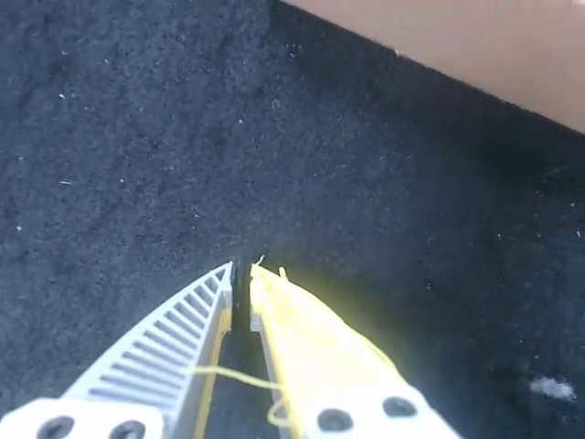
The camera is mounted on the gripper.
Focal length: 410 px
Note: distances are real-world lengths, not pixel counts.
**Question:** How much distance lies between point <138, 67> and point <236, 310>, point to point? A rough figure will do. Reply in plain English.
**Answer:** Around 0.09 m.

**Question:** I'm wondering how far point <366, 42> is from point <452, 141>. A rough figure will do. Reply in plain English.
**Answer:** Roughly 0.04 m in a straight line.

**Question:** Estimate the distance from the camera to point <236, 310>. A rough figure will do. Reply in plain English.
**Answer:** Looks like 0.13 m.

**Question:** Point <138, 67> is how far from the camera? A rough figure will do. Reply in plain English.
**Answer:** Maybe 0.14 m.

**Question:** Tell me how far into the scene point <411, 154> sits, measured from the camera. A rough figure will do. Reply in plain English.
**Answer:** Depth: 0.14 m.

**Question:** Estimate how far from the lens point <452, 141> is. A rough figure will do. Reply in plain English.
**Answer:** The depth is 0.14 m.

